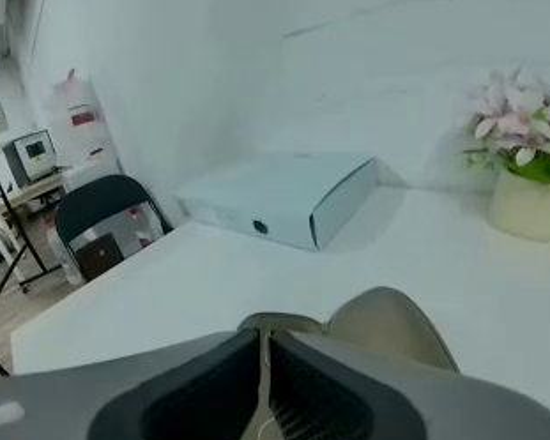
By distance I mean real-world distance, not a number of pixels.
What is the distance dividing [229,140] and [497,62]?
0.590 m

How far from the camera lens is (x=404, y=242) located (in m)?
0.312

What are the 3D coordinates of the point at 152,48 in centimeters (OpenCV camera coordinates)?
(-37.5, -52.7, 68.4)

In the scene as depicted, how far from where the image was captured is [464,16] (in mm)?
261

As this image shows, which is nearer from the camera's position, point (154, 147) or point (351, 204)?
point (351, 204)

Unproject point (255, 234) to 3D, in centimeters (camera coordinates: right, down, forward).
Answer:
(-2.8, 2.1, 38.6)

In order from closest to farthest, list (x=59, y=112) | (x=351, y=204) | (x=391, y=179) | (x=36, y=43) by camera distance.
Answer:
1. (x=351, y=204)
2. (x=391, y=179)
3. (x=59, y=112)
4. (x=36, y=43)

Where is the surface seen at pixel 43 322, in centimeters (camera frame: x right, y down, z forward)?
(-32.7, 15.1, 29.5)

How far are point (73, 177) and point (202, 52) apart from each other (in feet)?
3.352

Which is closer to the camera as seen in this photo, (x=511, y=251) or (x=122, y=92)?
(x=511, y=251)

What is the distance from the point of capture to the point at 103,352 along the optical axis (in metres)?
0.245

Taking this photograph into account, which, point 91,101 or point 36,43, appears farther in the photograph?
point 36,43

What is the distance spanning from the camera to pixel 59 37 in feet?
3.896

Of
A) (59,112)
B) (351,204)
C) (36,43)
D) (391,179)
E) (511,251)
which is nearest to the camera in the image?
(511,251)

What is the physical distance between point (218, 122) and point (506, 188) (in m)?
0.631

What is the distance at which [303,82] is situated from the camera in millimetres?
469

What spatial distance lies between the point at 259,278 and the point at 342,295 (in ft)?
0.330

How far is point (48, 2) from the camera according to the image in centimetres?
109.8

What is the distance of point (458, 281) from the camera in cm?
23.8

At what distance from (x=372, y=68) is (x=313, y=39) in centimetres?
11.9

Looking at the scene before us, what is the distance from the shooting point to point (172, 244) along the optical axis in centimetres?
42.8

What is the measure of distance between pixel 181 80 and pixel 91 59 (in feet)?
2.605

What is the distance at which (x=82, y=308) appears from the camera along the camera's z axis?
0.315m
